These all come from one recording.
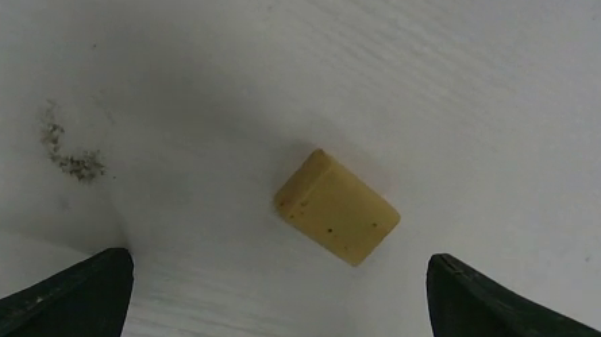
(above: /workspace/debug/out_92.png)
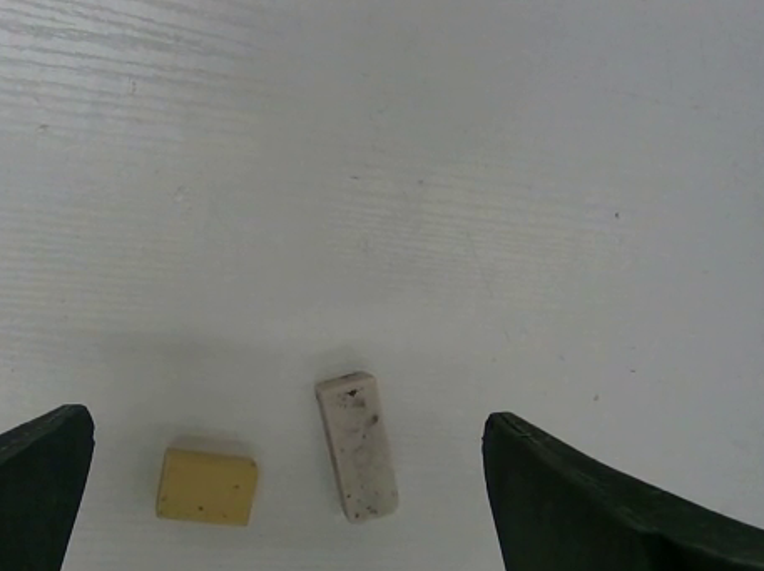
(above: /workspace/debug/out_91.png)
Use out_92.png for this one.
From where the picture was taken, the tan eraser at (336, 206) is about 0.150 metres away.
